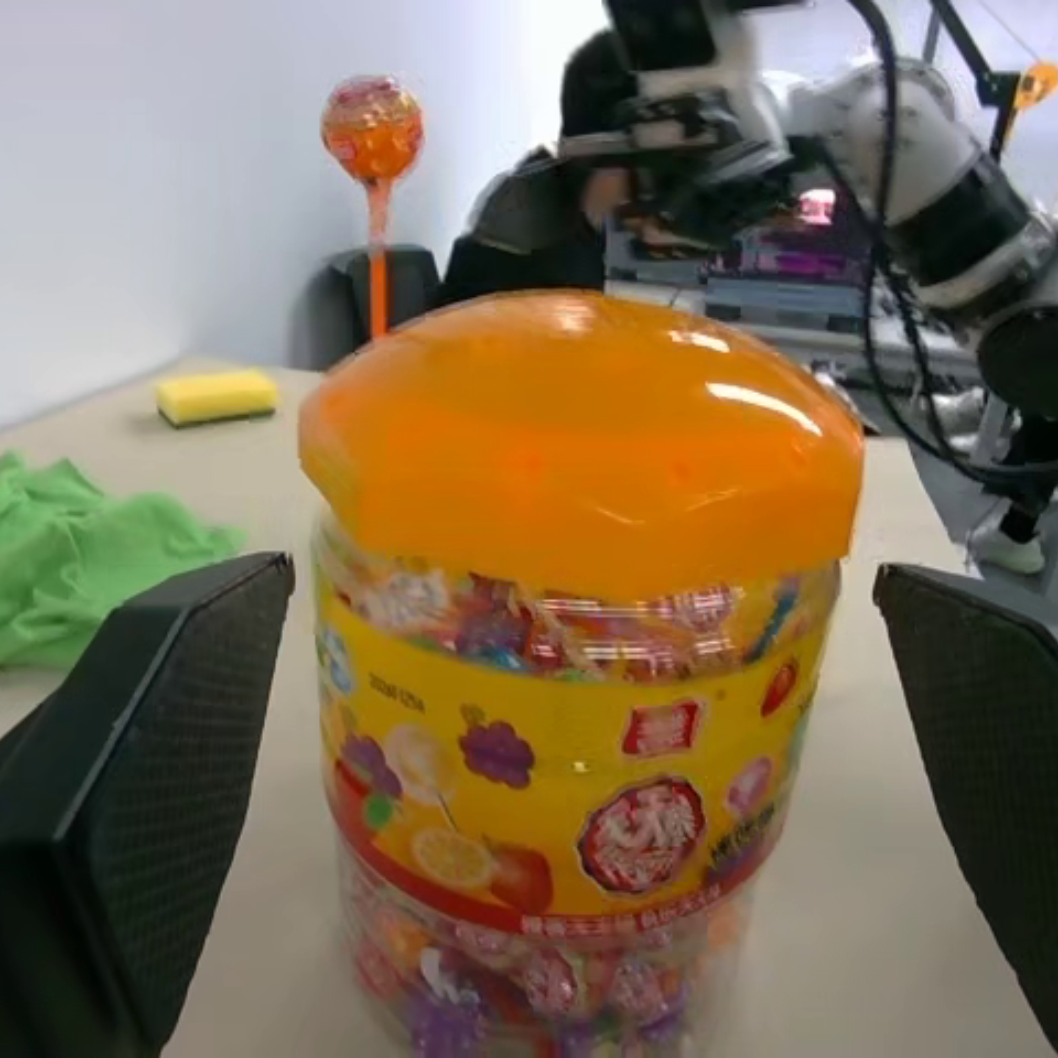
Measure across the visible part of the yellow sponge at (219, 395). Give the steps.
True span ≈ 10.2 cm
Edge pixels: (158, 404), (276, 388)
Span in the image = √((276 - 158)² + (404 - 388)²) = 119 px
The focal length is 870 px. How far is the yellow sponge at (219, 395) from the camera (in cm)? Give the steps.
Depth = focal length · true span / span in the image = 870 · 10.2 / 119 = 74.6 cm
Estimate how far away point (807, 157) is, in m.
0.373
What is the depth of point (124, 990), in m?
0.062
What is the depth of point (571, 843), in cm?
19.2
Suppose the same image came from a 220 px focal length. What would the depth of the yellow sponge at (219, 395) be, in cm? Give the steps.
Depth = focal length · true span / span in the image = 220 · 10.2 / 119 = 18.9 cm
